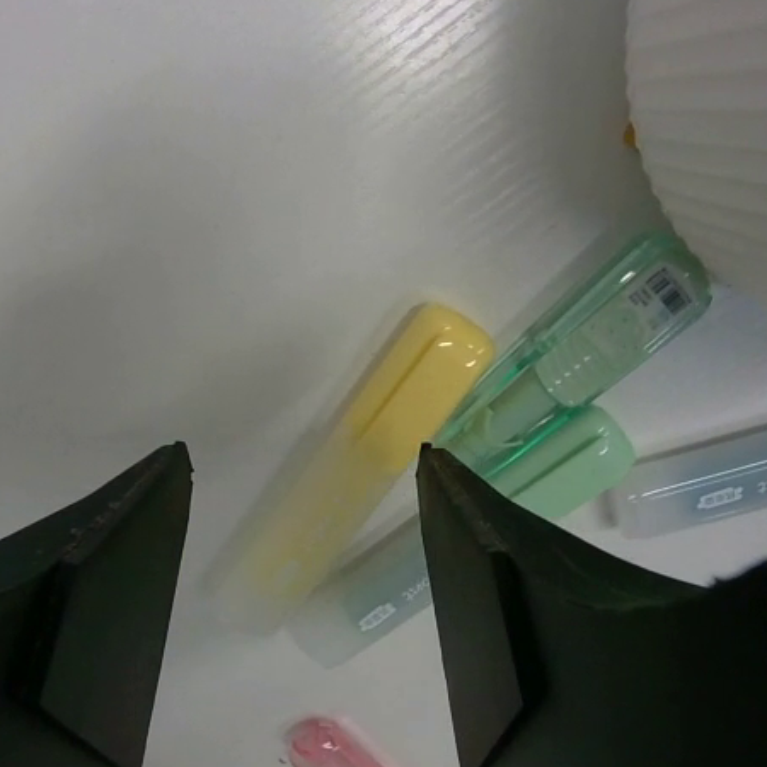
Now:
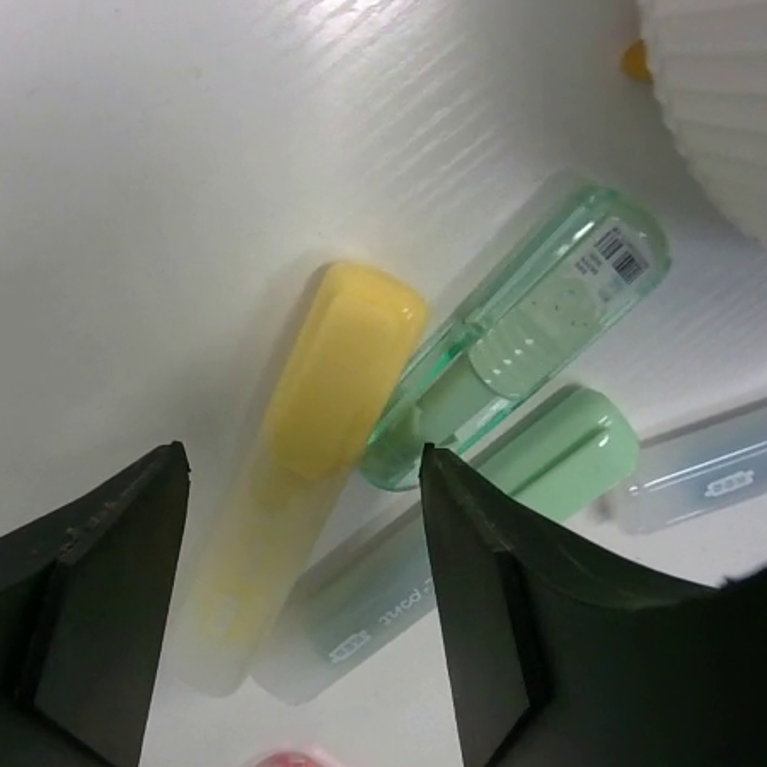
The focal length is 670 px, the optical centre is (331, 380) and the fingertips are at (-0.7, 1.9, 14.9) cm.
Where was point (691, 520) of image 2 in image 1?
[685, 530]
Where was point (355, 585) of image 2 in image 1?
[385, 563]
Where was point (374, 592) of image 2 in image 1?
[397, 570]
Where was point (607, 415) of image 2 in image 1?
[605, 426]
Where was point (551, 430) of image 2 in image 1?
[557, 437]
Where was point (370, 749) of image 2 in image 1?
[392, 720]
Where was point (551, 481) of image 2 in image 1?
[549, 482]
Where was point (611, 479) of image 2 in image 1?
[605, 483]
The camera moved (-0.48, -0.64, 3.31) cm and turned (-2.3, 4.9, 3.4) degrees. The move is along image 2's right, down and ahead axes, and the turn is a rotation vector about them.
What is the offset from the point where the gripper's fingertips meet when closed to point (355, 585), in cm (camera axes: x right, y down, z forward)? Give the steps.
In image 1: (385, 563)
Lens distortion: small
Corrected for the turn = (385, 563) rotated by (2.3, -4.9, -3.4) degrees = (337, 532)
Disparity in y = 532 - 585 = -53 px
Pixels from centre = 532 - 380 = 152 px
Depth = (focal length * move down - pixels from centre * move ahead) / disparity = (670 * (-0.64) - 152 * 3.31) / (-53) = (-428.8 - 503.12) / (-53) = -931.92 / (-53) = 17.6 cm
Right of the camera = (x - centre x) * depth / focal length = (355 - 331) * 17.6 / 670 = 0.6 cm
Down from the camera = (y - centre y) * depth / focal length = (585 - 380) * 17.6 / 670 = 5.4 cm
From the fingertips = (right, down, depth) - fingertips = (0.6, 5.4, 17.6) - (-0.7, 1.9, 14.9) = (1.3, 3.5, 2.7) cm
Between the fingers? no
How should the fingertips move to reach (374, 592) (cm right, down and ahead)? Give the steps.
In image 1: (397, 570)
Lens distortion: small
Corrected for the turn = (397, 570) rotated by (2.3, -4.9, -3.4) degrees = (349, 538)
Disparity in y = 538 - 592 = -54 px
Pixels from centre = 538 - 380 = 158 px
Depth = (focal length * move down - pixels from centre * move ahead) / disparity = (670 * (-0.64) - 158 * 3.31) / (-54) = (-428.8 - 522.98) / (-54) = -951.78 / (-54) = 17.6 cm
Right of the camera = (x - centre x) * depth / focal length = (374 - 331) * 17.6 / 670 = 1.1 cm
Down from the camera = (y - centre y) * depth / focal length = (592 - 380) * 17.6 / 670 = 5.6 cm
From the fingertips = (right, down, depth) - fingertips = (1.1, 5.6, 17.6) - (-0.7, 1.9, 14.9) = (1.8, 3.7, 2.7) cm
Between the fingers? no
